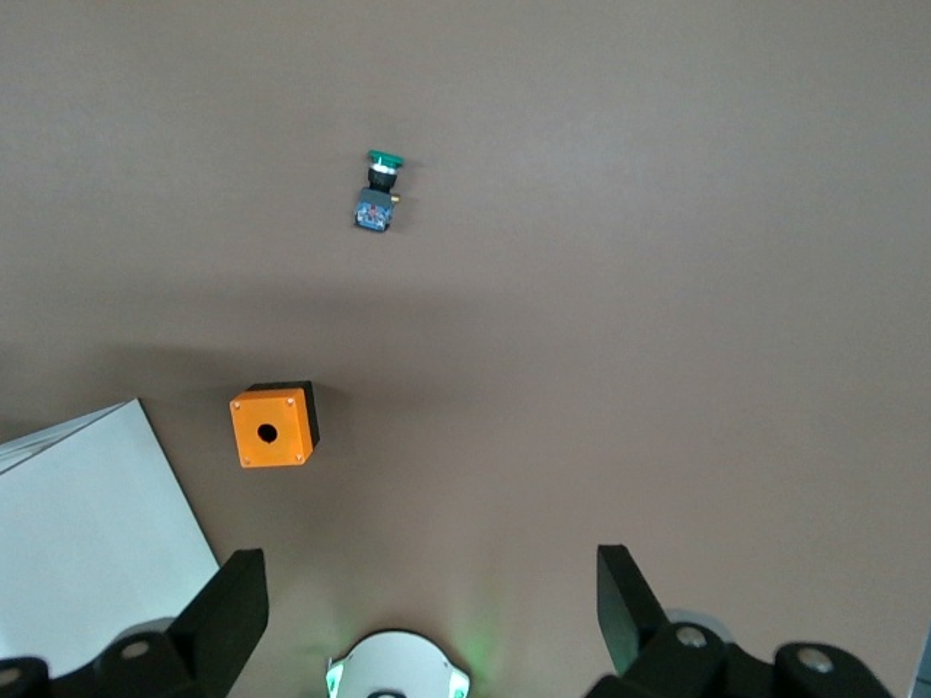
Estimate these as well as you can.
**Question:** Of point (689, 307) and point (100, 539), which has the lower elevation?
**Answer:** point (689, 307)

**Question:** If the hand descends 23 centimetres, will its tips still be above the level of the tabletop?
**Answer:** yep

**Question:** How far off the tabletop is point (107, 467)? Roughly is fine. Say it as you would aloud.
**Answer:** ten centimetres

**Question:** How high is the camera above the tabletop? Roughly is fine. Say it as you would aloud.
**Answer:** sixty-three centimetres

